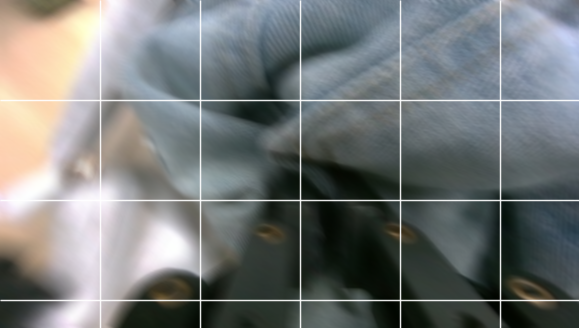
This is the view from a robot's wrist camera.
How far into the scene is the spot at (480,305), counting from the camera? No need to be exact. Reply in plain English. Measured from the camera, the spot at (480,305) is 49 mm away.
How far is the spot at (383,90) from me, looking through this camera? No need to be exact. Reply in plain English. The distance from the camera to the spot at (383,90) is 66 mm.
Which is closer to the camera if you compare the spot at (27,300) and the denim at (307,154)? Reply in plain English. Measured from the camera, the closer of the spot at (27,300) and the denim at (307,154) is the denim at (307,154).
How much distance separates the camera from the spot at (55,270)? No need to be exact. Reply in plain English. From the viewpoint of this photo, the spot at (55,270) is 111 mm away.
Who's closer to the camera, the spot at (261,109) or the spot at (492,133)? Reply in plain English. Measured from the camera, the closer of the spot at (261,109) and the spot at (492,133) is the spot at (492,133).
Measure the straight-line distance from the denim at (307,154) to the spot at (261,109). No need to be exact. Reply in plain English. Straight-line distance, the denim at (307,154) to the spot at (261,109): 24 mm.
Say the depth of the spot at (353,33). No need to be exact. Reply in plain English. Measured from the camera, the spot at (353,33) is 75 mm away.
